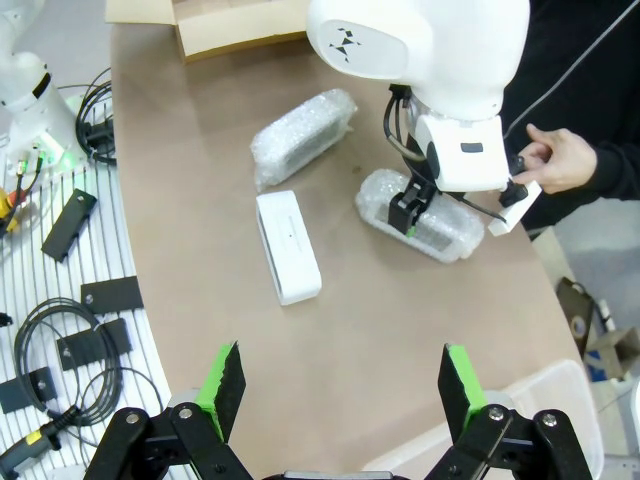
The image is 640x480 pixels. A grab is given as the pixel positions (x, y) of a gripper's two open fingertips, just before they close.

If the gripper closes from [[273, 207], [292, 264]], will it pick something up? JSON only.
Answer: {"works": false, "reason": "too_narrow"}

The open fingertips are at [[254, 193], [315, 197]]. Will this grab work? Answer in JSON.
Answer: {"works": false, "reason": "slips"}

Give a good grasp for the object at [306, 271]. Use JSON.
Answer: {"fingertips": [[260, 255], [313, 242]]}

